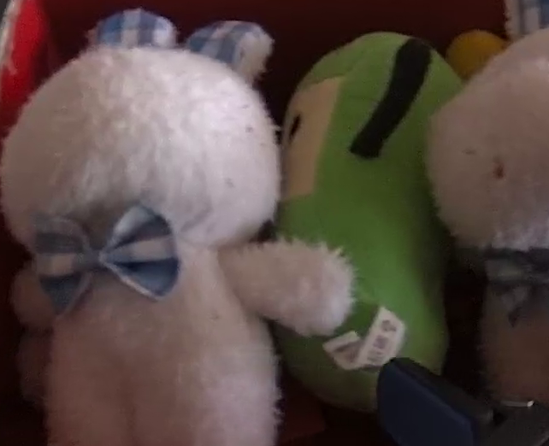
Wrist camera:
[request] Estimate depth: the green plush @ 369,196. Roughly is fine.
[reply] 7 inches.
[request] In this image, is the white bunny @ 156,187 over 8 inches away from the camera?
[reply] no
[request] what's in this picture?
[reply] two fluffy white stuffed toys with blue checked bows sit on either side of a green plush, with a dark blue object at the bottom right.
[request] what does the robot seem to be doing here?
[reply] it's probably reaching in to pick up one of the stuffed toys.
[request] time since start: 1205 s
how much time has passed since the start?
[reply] 1205 seconds have passed since the start.
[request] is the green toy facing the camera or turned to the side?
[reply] turned to the side
[request] Determine whether the spot at 380,149 or the spot at 221,142 is closer to the camera.
[reply] That would be the spot at 221,142.
